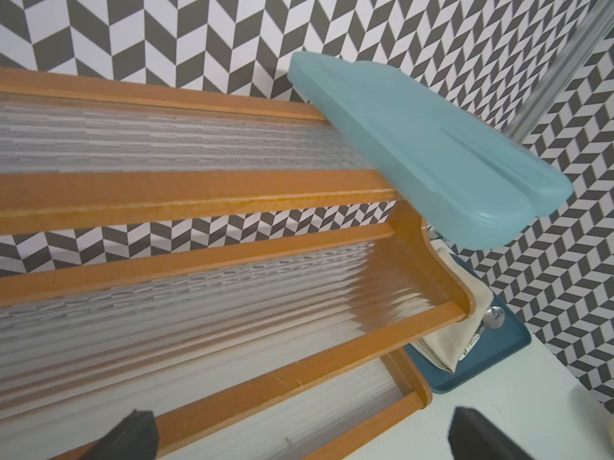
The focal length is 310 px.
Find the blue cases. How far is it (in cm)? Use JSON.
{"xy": [418, 150], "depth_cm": 18.8}
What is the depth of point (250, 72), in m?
0.307
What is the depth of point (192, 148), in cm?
15.5
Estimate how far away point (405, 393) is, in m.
0.410
